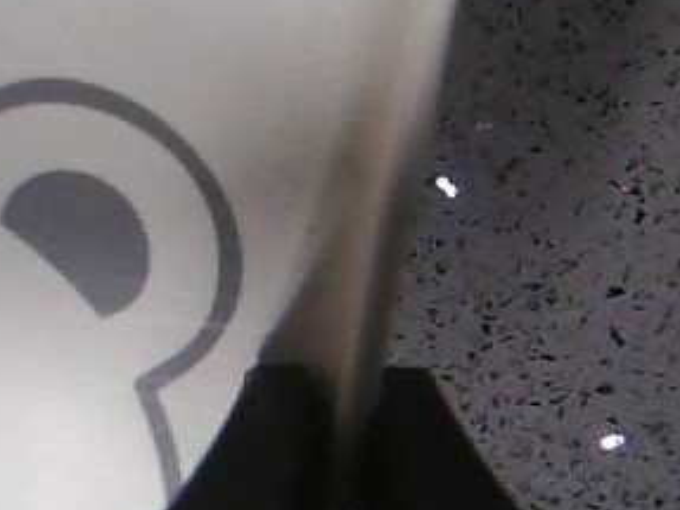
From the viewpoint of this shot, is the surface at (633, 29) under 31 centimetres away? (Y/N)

Y.

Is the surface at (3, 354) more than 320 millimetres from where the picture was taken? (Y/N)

N.

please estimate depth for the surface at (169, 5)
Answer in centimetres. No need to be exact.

12 centimetres.

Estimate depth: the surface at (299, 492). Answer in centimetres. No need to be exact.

9 centimetres.

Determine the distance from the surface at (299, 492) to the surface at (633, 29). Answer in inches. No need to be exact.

6 inches.

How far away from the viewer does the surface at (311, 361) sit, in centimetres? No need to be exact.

12 centimetres.

